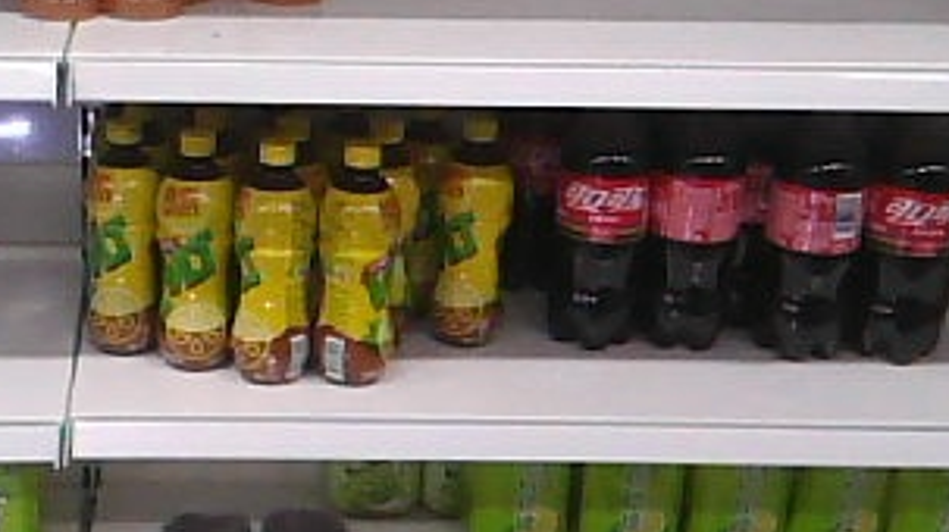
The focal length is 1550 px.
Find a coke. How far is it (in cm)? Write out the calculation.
Position in the image: (606, 164)
Endpoints: (556, 227), (647, 234)
Size in the image = √((647 − 556)² + (234 − 227)²) = 91 px
True size ≈ 7.7 cm
Depth = focal length × true size ÷ size in the image = 1550 × 7.7 ÷ 91 = 131.2 cm
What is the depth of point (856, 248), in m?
1.33
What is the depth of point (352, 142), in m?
1.23
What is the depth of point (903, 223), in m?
1.30
